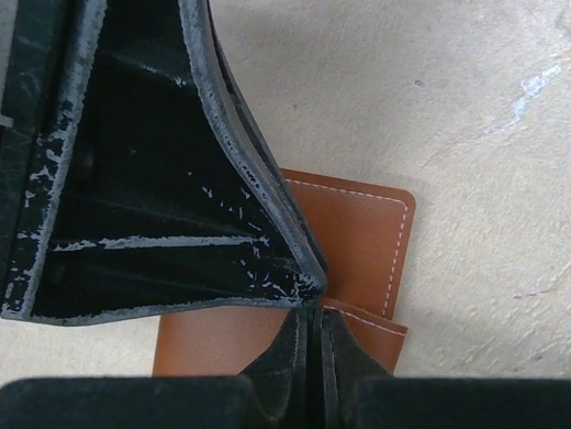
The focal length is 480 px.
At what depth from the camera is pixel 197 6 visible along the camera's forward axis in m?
0.072

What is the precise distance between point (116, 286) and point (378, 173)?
90 millimetres

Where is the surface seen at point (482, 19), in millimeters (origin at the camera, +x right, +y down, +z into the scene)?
(63, -63, 148)

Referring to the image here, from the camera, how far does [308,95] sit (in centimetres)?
16.4

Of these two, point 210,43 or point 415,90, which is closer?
point 210,43

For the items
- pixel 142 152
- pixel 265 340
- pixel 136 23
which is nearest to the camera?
pixel 136 23

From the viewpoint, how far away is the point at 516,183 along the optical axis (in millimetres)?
152

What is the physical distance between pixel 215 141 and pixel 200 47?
27 millimetres

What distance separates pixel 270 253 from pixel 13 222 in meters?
0.061

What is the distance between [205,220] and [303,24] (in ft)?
0.275

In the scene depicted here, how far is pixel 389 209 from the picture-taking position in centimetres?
15.9

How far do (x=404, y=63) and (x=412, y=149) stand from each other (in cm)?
2.8

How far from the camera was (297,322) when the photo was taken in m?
0.120

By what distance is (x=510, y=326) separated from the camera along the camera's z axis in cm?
15.8

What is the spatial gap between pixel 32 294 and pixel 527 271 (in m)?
0.143

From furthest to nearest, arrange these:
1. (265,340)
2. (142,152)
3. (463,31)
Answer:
(265,340) > (463,31) > (142,152)

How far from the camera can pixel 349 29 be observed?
0.158 meters

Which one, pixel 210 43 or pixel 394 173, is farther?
pixel 394 173

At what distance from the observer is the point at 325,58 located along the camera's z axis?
0.161 m

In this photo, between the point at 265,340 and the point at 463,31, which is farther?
the point at 265,340

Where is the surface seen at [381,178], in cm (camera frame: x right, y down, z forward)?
(3.3, -1.2, 16.2)

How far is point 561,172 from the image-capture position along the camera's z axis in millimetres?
148

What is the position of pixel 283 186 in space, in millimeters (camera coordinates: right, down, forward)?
(0, -7, 125)
